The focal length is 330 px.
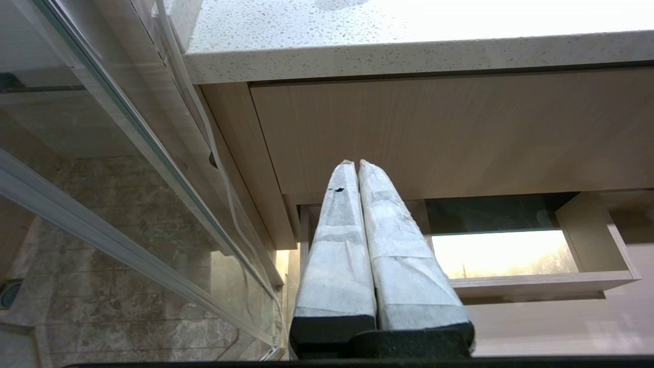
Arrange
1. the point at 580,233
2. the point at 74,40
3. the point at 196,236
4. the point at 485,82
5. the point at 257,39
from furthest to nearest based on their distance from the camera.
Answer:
1. the point at 580,233
2. the point at 196,236
3. the point at 485,82
4. the point at 257,39
5. the point at 74,40

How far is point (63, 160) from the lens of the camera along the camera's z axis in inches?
9.20

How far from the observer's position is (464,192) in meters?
0.67

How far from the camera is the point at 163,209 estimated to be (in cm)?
37.0

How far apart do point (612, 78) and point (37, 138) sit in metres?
0.57

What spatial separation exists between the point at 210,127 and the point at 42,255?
1046mm

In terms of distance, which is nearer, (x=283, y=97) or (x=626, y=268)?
(x=283, y=97)

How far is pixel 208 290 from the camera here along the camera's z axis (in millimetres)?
468

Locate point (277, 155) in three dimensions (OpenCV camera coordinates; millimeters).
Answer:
(-79, -52, 516)

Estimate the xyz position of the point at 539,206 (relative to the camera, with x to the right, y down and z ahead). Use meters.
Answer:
(0.556, 0.046, 0.878)

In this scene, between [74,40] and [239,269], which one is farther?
[239,269]

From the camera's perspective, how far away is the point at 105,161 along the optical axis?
0.28 metres

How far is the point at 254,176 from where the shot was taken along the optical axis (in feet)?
1.85

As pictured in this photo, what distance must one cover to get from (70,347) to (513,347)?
111.5cm

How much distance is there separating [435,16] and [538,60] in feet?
0.40

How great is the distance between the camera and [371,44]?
327mm

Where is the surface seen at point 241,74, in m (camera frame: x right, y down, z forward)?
(-0.090, -0.120, 0.347)

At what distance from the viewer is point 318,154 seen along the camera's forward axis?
51.8cm

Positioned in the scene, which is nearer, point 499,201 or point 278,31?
point 278,31

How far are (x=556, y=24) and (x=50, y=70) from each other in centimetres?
44.5

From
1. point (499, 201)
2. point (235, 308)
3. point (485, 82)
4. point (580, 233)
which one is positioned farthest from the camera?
point (499, 201)

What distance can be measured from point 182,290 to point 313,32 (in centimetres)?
31.9

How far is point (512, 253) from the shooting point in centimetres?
82.7
